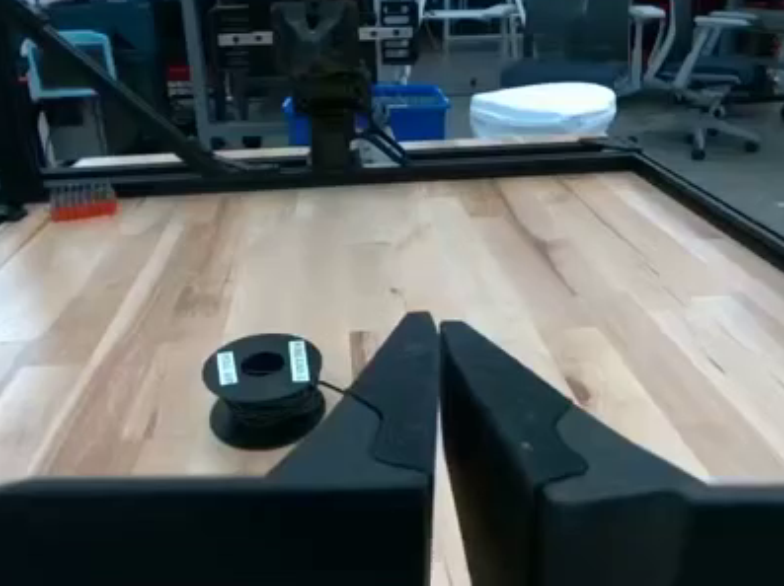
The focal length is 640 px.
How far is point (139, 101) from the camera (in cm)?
70.4
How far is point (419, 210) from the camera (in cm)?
66.8
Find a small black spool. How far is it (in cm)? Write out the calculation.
Pixel: (267, 407)
Edge pixels: (259, 337), (268, 449)
Size in the image = √((268 - 259)² + (449 - 337)²) = 112 px
Physical size ≈ 6.5 cm
Depth = focal length · physical size / size in the image = 640 · 6.5 / 112 = 37.1 cm
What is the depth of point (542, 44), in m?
3.050
